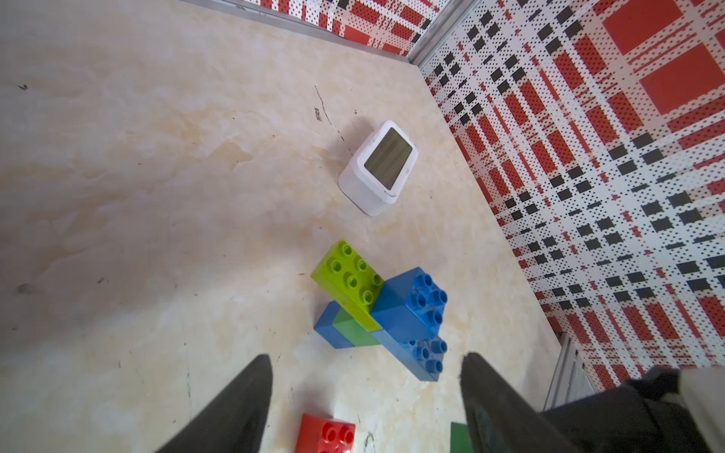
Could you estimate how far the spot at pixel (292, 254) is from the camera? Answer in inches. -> approx. 10.7 inches
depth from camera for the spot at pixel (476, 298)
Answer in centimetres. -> approx. 43.7 centimetres
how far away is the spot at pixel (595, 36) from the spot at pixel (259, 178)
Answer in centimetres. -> approx. 61.2 centimetres
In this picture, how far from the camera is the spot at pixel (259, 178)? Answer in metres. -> approx. 0.281 metres
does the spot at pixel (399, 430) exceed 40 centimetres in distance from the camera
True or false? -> false
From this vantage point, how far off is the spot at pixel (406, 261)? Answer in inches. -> approx. 14.5 inches
